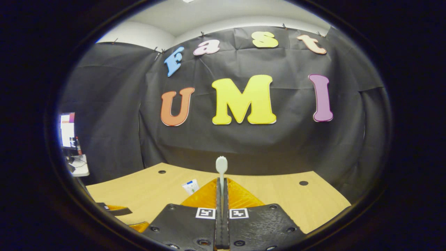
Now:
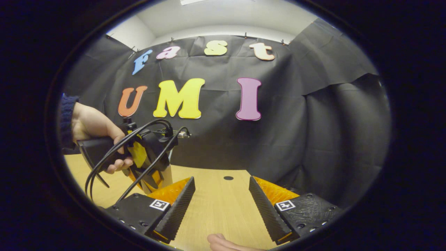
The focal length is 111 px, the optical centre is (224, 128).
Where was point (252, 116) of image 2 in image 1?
[326, 116]
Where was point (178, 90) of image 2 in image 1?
[241, 90]
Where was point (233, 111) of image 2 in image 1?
[310, 113]
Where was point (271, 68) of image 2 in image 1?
[329, 62]
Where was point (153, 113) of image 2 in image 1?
[212, 120]
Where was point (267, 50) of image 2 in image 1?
[315, 43]
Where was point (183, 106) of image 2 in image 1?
[252, 109]
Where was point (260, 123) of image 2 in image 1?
[330, 123]
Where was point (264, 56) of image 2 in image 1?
[317, 49]
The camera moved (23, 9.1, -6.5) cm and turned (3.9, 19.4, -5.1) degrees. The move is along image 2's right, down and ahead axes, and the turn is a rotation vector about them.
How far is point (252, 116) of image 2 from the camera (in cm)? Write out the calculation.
Match in image 1: (326, 116)
Lens distortion: too large to triangulate
Depth by eye ≈ 64.5 cm
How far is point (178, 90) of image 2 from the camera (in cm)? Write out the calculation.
Match in image 1: (241, 90)
Lens distortion: too large to triangulate
Depth by eye ≈ 68.7 cm
